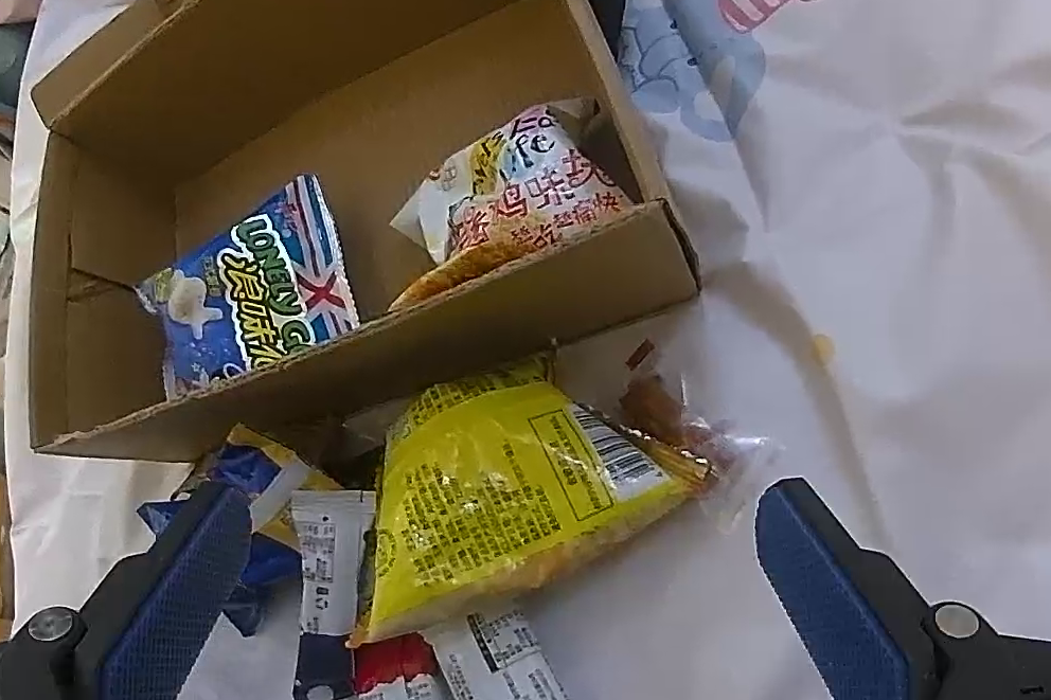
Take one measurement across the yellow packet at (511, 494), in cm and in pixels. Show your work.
Real size ≈ 6.7 cm
Opposite edges: (471, 377), (542, 583)
Apparent size = √((542 − 471)² + (583 − 377)²) = 218 px
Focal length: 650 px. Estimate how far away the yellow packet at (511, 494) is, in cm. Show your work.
Depth = focal length × real size ÷ apparent size = 650 × 6.7 ÷ 218 = 20.0 cm
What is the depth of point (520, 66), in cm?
29.6
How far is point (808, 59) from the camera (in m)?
0.231
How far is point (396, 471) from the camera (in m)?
0.194
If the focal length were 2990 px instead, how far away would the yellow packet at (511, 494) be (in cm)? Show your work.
Depth = focal length × real size ÷ apparent size = 2990 × 6.7 ÷ 218 = 91.9 cm
